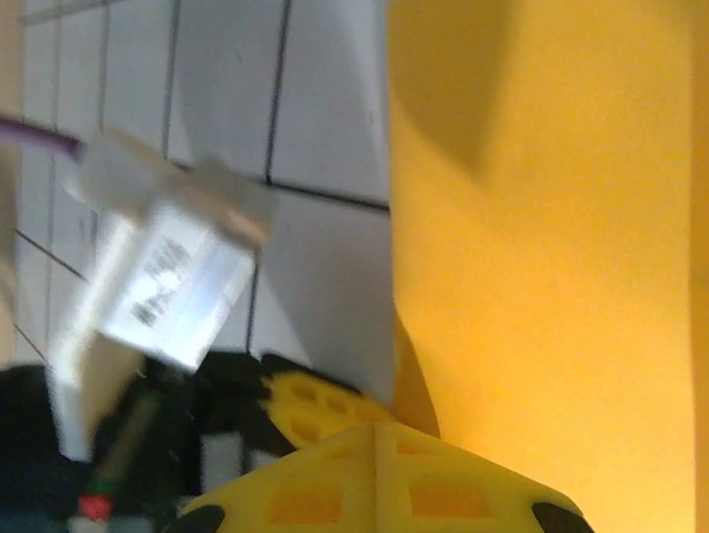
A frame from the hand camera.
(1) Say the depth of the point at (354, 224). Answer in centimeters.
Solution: 18.9 cm
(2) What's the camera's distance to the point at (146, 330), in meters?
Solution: 0.112 m
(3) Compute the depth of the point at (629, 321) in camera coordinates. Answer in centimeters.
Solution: 12.5 cm
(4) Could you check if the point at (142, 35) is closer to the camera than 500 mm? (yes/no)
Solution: Yes
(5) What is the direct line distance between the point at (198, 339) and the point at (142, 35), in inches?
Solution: 10.5 in
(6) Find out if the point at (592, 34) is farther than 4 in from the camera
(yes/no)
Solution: Yes
